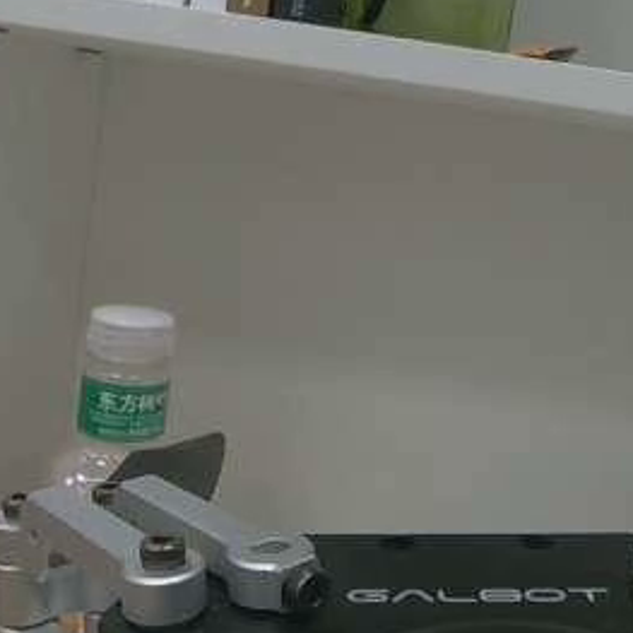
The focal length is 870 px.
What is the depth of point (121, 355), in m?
0.379
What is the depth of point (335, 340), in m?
0.572
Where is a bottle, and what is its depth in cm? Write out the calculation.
Location: (131, 340)
Edge pixels: (80, 391), (170, 411)
Apparent size = √((170 - 80)² + (411 - 391)²) = 92 px
Real size ≈ 4.0 cm
Distance from the camera = focal length · real size / apparent size = 870 · 4.0 / 92 = 37.8 cm
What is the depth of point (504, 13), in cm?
44.4
